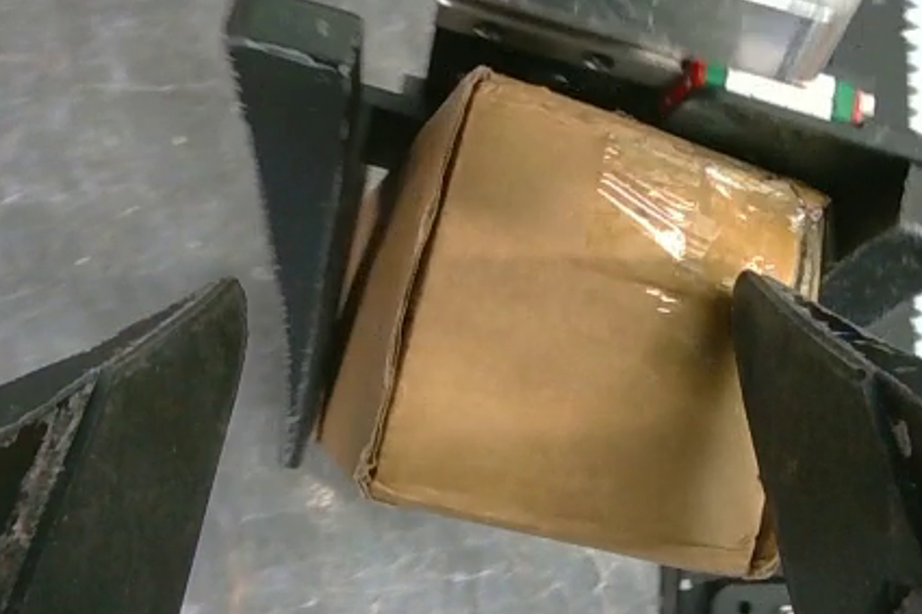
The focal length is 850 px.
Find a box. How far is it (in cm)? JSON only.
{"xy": [536, 382], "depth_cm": 14.1}
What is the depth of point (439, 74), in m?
0.177
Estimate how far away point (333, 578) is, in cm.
34.9
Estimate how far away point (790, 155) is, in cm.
15.3
